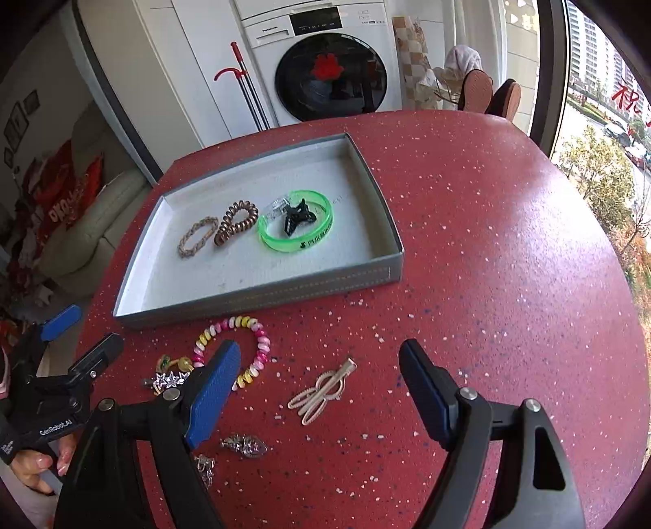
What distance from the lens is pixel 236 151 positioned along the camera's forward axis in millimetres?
408

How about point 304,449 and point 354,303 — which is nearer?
point 304,449

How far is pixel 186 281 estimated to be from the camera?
24.4 centimetres

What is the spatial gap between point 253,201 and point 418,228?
7.58 inches

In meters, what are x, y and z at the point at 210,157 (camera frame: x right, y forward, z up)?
(-0.219, 0.432, 0.244)

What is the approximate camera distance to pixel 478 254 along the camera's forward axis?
0.190m

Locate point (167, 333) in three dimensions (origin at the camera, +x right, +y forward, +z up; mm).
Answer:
(-154, 217, -57)

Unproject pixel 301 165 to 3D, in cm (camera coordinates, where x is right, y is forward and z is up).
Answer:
(-2.3, 31.2, 15.0)

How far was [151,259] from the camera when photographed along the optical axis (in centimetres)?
27.5

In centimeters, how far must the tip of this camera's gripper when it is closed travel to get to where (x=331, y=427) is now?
6.6

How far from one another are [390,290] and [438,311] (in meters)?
0.042

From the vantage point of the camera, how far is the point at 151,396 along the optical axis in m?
0.181

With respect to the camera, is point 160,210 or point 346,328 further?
point 160,210

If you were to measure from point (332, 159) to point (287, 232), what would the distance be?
146 mm

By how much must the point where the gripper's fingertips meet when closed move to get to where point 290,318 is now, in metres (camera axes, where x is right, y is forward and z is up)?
(-0.024, 0.069, 0.004)

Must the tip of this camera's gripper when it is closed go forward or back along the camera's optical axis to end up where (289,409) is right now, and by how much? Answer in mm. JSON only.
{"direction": "forward", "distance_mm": 29}

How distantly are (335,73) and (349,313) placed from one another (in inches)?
43.10

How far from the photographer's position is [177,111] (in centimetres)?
68.4

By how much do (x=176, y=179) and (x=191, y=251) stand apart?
0.899 feet

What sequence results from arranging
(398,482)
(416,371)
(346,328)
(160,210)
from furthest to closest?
1. (160,210)
2. (346,328)
3. (398,482)
4. (416,371)

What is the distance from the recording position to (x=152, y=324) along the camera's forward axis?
0.694 ft

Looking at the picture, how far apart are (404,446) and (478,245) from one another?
0.179m

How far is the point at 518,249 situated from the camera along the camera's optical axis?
0.182m

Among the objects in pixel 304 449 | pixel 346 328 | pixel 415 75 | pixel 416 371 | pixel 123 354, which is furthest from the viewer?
pixel 415 75

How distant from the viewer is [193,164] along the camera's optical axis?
0.440 metres

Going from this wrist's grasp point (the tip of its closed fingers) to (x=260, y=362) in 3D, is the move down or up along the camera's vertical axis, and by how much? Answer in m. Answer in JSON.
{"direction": "down", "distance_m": 0.026}

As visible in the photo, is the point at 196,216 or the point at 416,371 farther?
the point at 196,216
